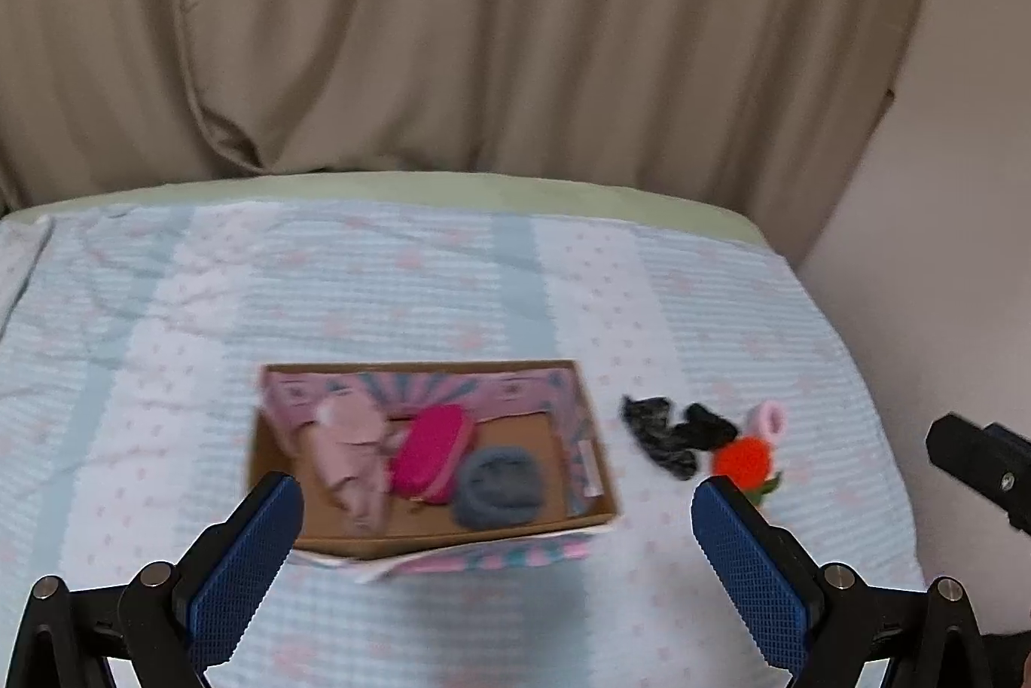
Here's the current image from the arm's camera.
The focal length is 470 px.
If the image were flipped left-to-right, on which side of the magenta pouch at column 431, row 452 would the orange pom-pom toy at column 743, row 458 be, left or right?
a. left
b. right
Answer: a
Turned a quarter turn clockwise, would the orange pom-pom toy at column 743, row 458 sit above the magenta pouch at column 431, row 452 in the picture?
a. yes
b. no
Answer: b
